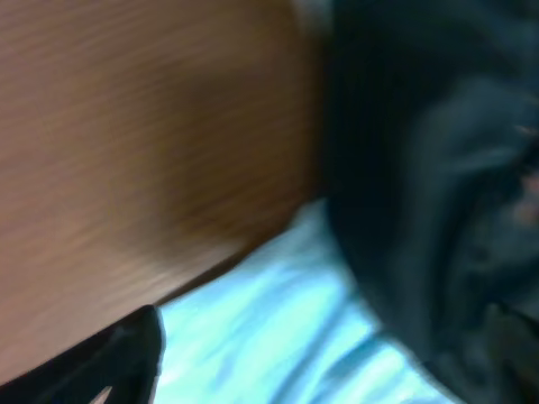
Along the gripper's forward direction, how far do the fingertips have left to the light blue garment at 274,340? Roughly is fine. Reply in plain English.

The fingertips would come level with the light blue garment at 274,340 after a forward move of 4 centimeters.

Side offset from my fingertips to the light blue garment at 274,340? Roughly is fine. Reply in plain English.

To line the gripper up with the light blue garment at 274,340, it needs to move 2 centimeters left.

